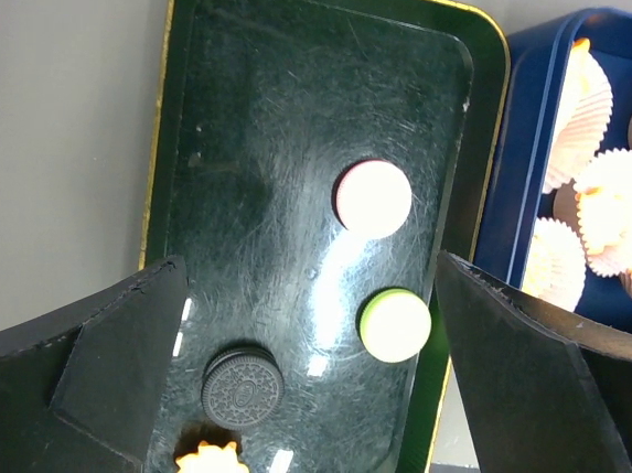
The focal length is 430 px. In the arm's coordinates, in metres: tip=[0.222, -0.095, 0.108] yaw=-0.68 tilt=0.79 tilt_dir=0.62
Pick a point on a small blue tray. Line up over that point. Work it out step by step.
Small blue tray: at (621, 36)
Going straight down, the gripper lands at: (266, 224)
Offset right in the picture ~ 0.197 m
Offset up in the picture ~ 0.104 m
Picture right, in the arm's axes = (cos(yaw), sin(yaw)) = (cos(-0.68), sin(-0.68)) = (0.778, -0.629)
Picture up, in the arm's axes = (-sin(yaw), cos(yaw)) = (0.629, 0.778)
Move = offset right * picture right + offset up * picture up = 0.197 * (0.778, -0.629) + 0.104 * (0.629, 0.778) = (0.219, -0.043) m
Target = tip + move = (0.222, -0.095) + (0.219, -0.043) = (0.441, -0.138) m
Length of the move = sqrt(0.219**2 + (-0.043)**2) = 0.223 m
Lined up before the move (within 0.02 m)? 0.223 >= 0.02, so no
